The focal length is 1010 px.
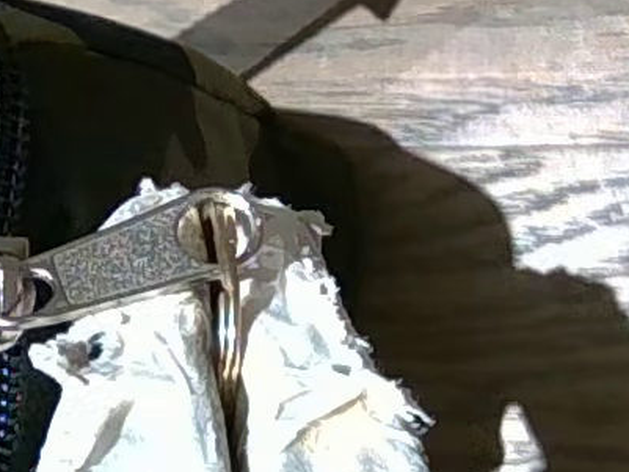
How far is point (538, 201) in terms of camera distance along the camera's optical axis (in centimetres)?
26.5

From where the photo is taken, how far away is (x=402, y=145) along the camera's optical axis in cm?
27.8

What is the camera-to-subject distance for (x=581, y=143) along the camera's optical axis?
0.264 metres

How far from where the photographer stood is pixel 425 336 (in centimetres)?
26.9

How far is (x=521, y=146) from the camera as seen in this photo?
269 millimetres

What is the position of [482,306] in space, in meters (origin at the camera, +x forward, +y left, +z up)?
(0.267, -0.041, -0.018)

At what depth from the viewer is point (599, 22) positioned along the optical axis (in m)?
0.266

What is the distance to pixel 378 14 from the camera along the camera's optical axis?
284 millimetres

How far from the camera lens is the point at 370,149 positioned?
280 mm

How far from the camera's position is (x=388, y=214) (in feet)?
0.907

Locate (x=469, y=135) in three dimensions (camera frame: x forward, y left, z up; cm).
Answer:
(27.3, -3.8, 2.5)
